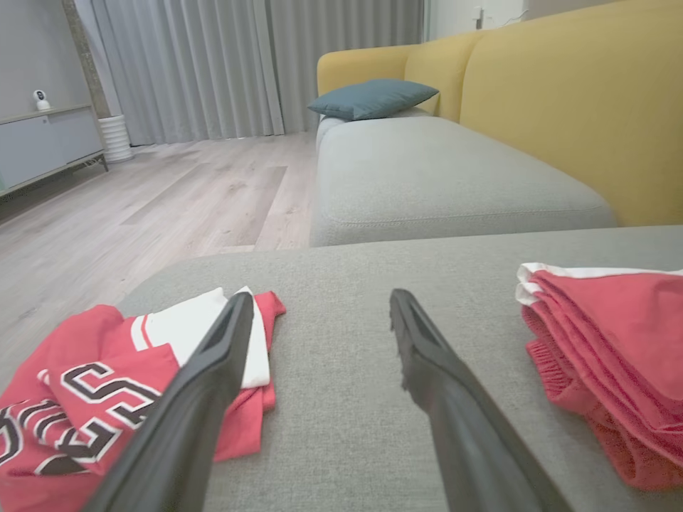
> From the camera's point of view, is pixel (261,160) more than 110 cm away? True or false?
True.
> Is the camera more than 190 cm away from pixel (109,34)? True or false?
True.
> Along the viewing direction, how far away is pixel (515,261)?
38.9 cm.
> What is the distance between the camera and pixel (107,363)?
19.7 cm.
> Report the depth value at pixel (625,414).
16.7 cm.
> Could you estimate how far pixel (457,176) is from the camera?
72.9 cm.
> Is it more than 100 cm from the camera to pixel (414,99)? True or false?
True.
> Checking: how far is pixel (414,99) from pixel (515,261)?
151.8 cm.
